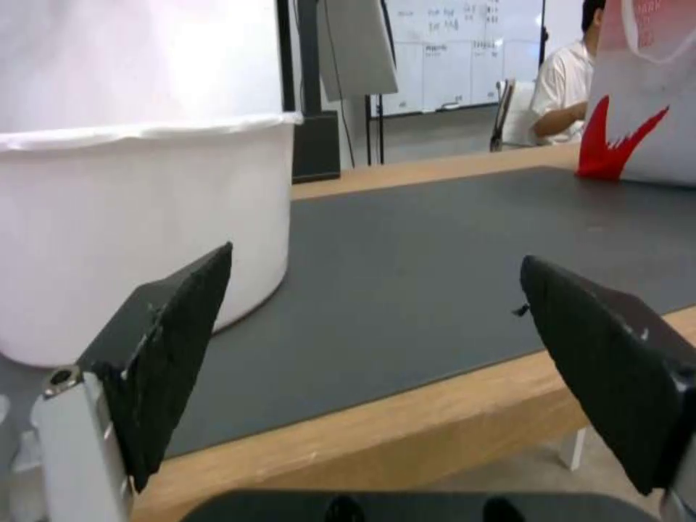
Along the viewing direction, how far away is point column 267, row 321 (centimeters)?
24.0 cm
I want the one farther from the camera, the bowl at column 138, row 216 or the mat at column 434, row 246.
the mat
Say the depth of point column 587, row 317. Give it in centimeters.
9.1 cm
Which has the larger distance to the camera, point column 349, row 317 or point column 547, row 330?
point column 349, row 317
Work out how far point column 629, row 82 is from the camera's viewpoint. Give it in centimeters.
45.6 cm
